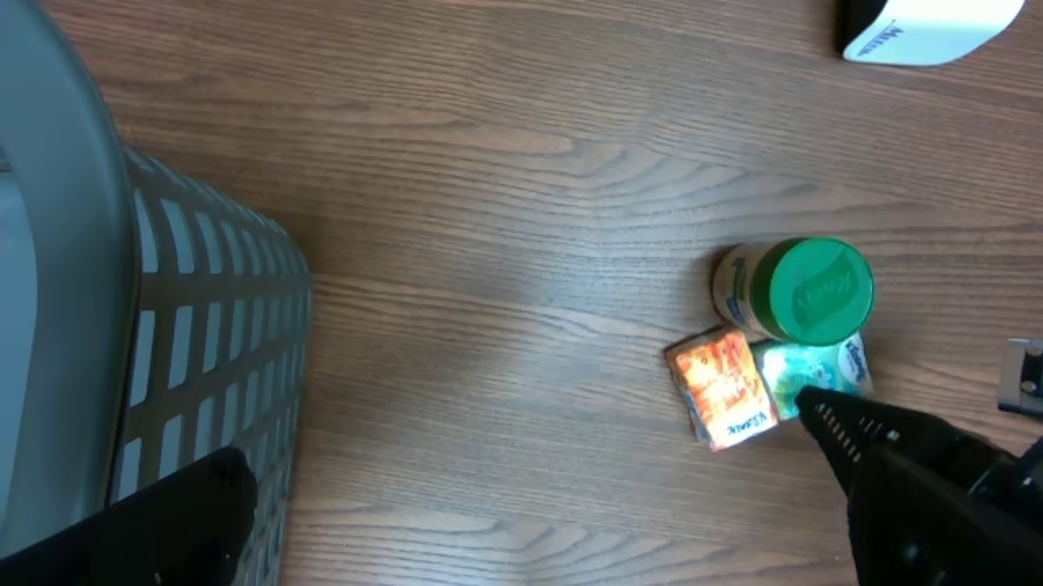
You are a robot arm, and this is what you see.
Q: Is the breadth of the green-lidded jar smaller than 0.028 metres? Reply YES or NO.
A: NO
